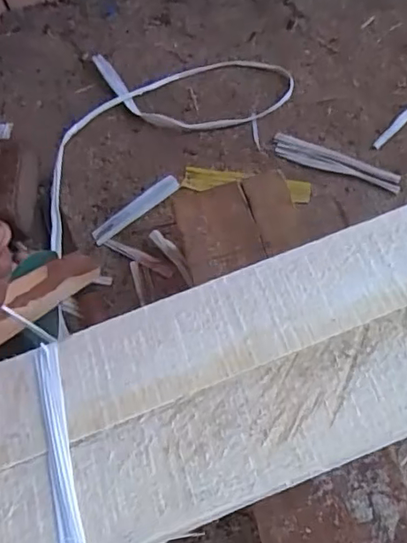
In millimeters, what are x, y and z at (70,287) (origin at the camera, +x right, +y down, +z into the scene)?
(-117, 13, 496)

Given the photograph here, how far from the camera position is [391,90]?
2.249ft

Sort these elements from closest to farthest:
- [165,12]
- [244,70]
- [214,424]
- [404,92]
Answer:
[214,424], [404,92], [244,70], [165,12]

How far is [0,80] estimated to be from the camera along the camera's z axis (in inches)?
33.88

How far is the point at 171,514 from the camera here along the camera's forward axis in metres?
0.297

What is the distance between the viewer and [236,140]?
0.710 m

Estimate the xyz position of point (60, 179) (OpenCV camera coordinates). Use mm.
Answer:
(-185, -122, 717)

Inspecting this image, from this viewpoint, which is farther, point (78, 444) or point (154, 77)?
point (154, 77)

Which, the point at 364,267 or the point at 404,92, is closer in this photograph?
the point at 364,267

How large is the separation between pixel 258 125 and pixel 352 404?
49.7cm

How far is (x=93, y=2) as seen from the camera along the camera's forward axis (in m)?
0.907

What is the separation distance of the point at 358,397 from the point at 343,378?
0.52 inches

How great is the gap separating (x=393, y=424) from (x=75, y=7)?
2.883ft

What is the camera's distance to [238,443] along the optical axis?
0.303 meters

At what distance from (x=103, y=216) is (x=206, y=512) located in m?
0.472

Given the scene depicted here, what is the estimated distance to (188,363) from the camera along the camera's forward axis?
32.5 cm

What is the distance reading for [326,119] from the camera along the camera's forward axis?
69.0 cm

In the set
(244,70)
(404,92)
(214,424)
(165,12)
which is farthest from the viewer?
(165,12)

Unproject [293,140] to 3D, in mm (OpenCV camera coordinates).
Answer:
(120, -175, 685)

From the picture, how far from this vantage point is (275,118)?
27.87 inches

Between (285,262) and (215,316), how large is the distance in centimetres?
5.6

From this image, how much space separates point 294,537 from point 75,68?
71.6cm

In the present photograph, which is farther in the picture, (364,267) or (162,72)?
(162,72)
